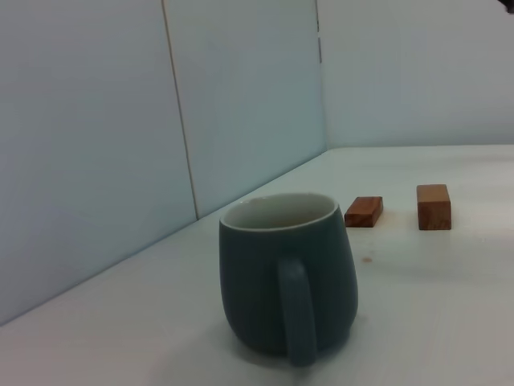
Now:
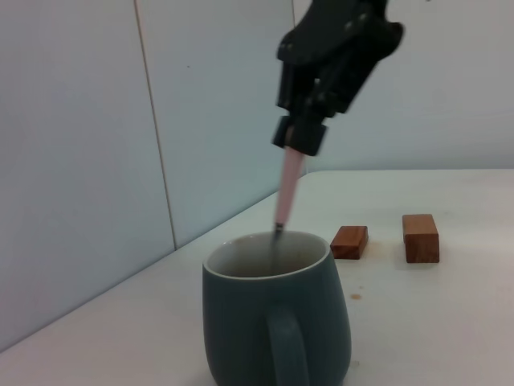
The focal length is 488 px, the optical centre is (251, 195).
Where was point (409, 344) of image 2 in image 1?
[415, 300]
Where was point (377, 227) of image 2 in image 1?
[392, 199]
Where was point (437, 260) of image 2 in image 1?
[448, 227]
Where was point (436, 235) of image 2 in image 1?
[448, 202]
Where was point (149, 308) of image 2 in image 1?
[172, 269]
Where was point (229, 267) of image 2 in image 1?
[244, 221]
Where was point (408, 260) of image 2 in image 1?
[420, 228]
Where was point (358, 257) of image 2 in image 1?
[372, 225]
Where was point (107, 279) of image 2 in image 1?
[133, 244]
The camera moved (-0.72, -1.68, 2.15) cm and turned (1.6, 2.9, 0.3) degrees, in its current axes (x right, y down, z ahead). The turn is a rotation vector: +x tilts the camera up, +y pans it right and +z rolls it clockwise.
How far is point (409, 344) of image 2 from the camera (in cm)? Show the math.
Match in image 1: (415, 300)
Lens distortion: small
With the camera's turn undone = (415, 300) rotated by (-1.6, -2.9, -0.3) degrees = (389, 312)
Parallax in y = 312 − 344 = -32 px
Pixels from centre = 312 − 195 = 117 px
Depth = (focal length × move down − pixels from centre × move ahead) / parallax = (488 × (-1.68) − 117 × 2.15) / (-32) = (-819.84 − 251.55) / (-32) = -1071.39 / (-32) = 33.5 cm
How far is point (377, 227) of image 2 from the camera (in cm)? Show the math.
Match in image 1: (392, 199)
Lens distortion: small
With the camera's turn undone = (392, 199) rotated by (-1.6, -2.9, -0.3) degrees = (366, 212)
Parallax in y = 212 − 227 = -15 px
Pixels from centre = 212 − 195 = 17 px
Depth = (focal length × move down − pixels from centre × move ahead) / parallax = (488 × (-1.68) − 17 × 2.15) / (-15) = (-819.84 − 36.55) / (-15) = -856.39 / (-15) = 57.1 cm
